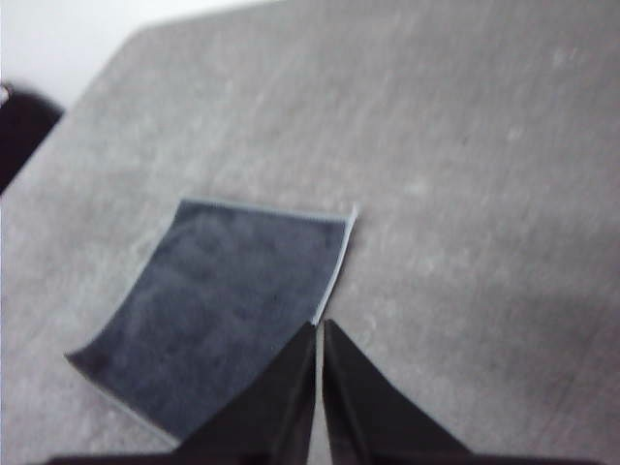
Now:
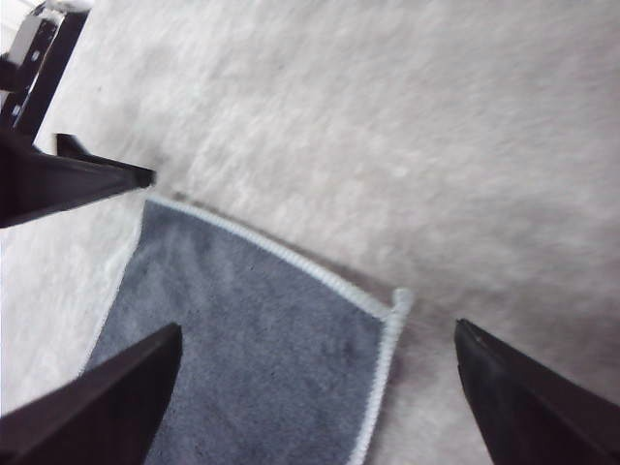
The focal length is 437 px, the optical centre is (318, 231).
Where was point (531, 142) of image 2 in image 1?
[402, 158]
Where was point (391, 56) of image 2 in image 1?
[342, 129]
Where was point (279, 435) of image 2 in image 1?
[292, 286]
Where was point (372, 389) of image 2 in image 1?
[341, 253]
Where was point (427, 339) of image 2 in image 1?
[365, 229]
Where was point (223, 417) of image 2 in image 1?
[253, 291]
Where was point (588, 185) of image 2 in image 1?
[421, 169]
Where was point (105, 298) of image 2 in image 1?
[134, 265]
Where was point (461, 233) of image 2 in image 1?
[377, 190]
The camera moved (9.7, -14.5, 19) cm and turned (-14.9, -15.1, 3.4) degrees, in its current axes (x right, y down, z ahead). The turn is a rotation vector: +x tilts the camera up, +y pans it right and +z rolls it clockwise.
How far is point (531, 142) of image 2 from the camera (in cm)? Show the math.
In image 1: (402, 158)
Lens distortion: small
Corrected for the turn = (402, 158) rotated by (14.9, 15.1, -3.4) degrees = (536, 9)
Shift in y = 9 − 142 = -133 px
Pixels from centre = 9 − 231 = -222 px
Depth = (focal length × move down − pixels from centre × move ahead) ÷ shift = (437 × (-14.5) − (-222) × 19) ÷ (-133) = (-6336.5 − (-4218)) ÷ (-133) = -2118.5 ÷ (-133) = 15.9 cm
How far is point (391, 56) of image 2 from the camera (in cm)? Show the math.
In image 1: (342, 129)
Lens distortion: small
Corrected for the turn = (342, 129) rotated by (14.9, 15.1, -3.4) degrees = (461, -17)
Shift in y = -17 − 56 = -73 px
Pixels from centre = -17 − 231 = -248 px
Depth = (focal length × move down − pixels from centre × move ahead) ÷ shift = (437 × (-14.5) − (-248) × 19) ÷ (-73) = (-6336.5 − (-4712)) ÷ (-73) = -1624.5 ÷ (-73) = 22.3 cm
